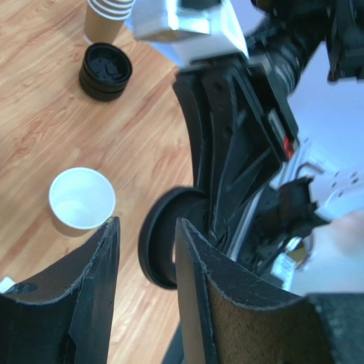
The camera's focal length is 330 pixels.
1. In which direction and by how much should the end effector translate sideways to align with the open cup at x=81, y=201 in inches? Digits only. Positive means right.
-4.3
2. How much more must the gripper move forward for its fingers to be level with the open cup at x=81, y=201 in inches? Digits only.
9.1
